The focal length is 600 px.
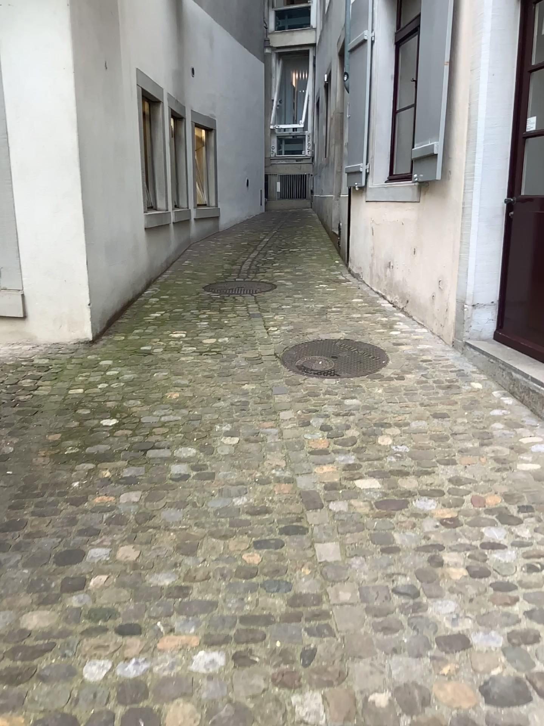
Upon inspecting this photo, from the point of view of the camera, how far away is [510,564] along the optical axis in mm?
2094

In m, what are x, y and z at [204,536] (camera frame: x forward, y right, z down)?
(2.30, -0.25, 0.69)

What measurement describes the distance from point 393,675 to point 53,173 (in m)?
3.86

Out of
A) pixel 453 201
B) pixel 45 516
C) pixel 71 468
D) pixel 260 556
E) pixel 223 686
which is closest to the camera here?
pixel 223 686

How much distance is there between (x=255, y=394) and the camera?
354cm

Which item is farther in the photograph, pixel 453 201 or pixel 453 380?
pixel 453 201

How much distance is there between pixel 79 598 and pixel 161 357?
7.50ft

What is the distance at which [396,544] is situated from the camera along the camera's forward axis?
2213mm

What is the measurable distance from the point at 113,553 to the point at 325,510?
2.74 feet

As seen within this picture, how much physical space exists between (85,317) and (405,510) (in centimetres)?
298

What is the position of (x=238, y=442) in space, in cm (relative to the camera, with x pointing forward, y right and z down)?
(301, -16, 43)

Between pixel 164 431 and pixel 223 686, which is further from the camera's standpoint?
pixel 164 431

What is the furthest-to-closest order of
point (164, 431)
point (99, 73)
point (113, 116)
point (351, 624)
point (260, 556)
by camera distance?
point (113, 116) > point (99, 73) > point (164, 431) > point (260, 556) > point (351, 624)

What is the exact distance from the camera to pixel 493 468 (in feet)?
8.79

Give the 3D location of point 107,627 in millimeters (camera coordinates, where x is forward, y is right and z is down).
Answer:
(1890, -511, 850)

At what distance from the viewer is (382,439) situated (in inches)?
117

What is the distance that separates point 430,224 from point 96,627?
11.7 feet

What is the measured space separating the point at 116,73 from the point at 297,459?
363cm

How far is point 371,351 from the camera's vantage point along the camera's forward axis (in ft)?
13.4

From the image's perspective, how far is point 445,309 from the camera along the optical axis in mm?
4211

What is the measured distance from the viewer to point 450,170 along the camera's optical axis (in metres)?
4.10

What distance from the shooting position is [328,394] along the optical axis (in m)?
3.50

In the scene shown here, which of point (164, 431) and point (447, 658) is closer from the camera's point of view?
point (447, 658)
